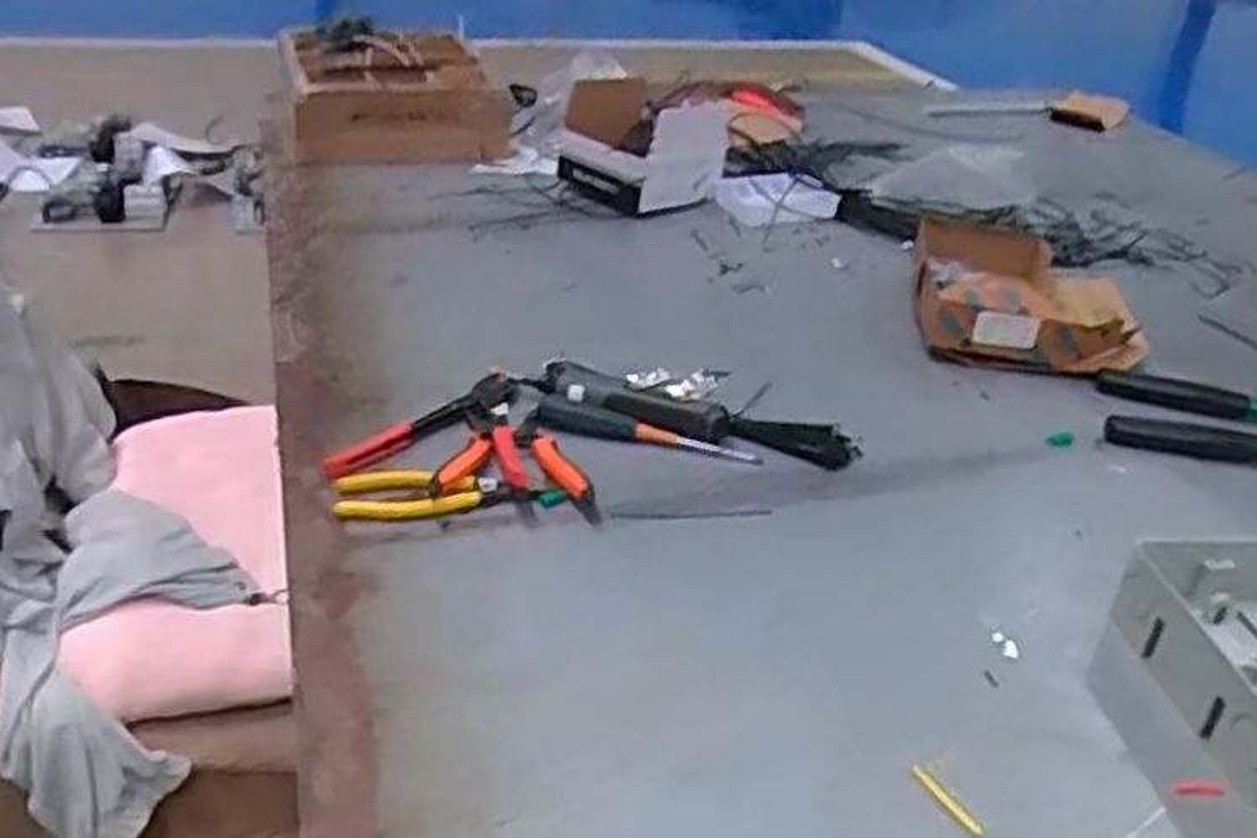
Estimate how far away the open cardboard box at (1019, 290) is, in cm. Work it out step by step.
Edge pixels: (912, 294), (1140, 326)
Actual span ≈ 23.9 cm
Span in pixels = √((1140 - 912)² + (326 - 294)²) = 230 px
Focal length ≈ 1110 px
Distance from the camera = focal length × actual span / span in pixels = 1110 × 23.9 / 230 = 115.3 cm
